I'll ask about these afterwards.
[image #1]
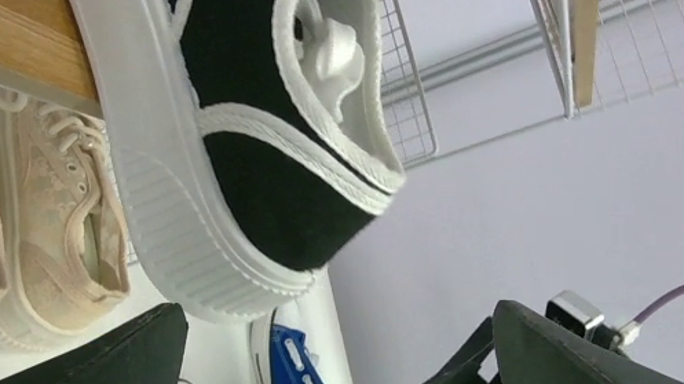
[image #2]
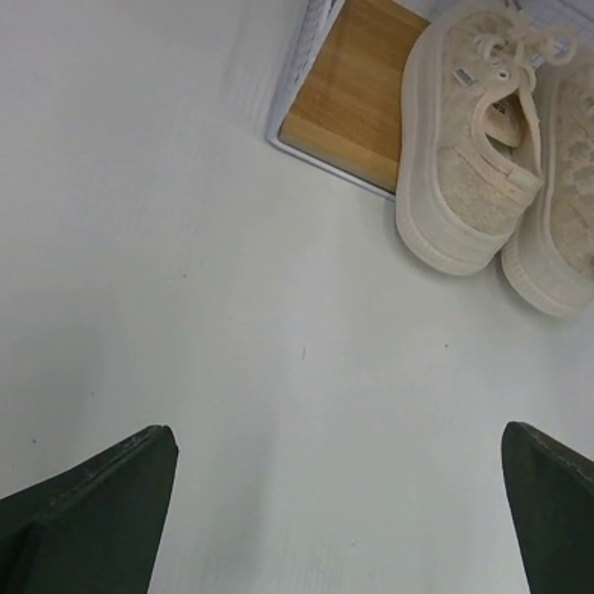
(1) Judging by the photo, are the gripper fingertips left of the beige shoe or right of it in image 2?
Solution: Left
